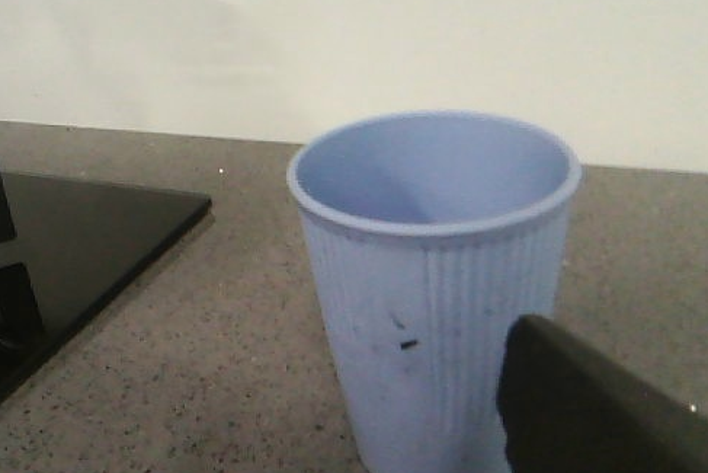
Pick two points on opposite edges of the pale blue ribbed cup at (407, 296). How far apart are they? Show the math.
Real span ~ 12.3 cm
Endpoints: (370, 470), (448, 111)
Span in the image = sqrt((448 - 370)**2 + (470 - 111)**2) = 367 px
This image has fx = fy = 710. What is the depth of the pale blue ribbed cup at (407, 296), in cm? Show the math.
Distance from the camera = focal length * real span / span in the image = 710 * 12.3 / 367 = 23.8 cm
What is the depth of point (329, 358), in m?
0.302
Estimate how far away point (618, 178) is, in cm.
41.0
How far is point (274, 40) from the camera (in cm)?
49.3
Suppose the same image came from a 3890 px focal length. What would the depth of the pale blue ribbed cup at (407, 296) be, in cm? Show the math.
Distance from the camera = focal length * real span / span in the image = 3890 * 12.3 / 367 = 130.4 cm
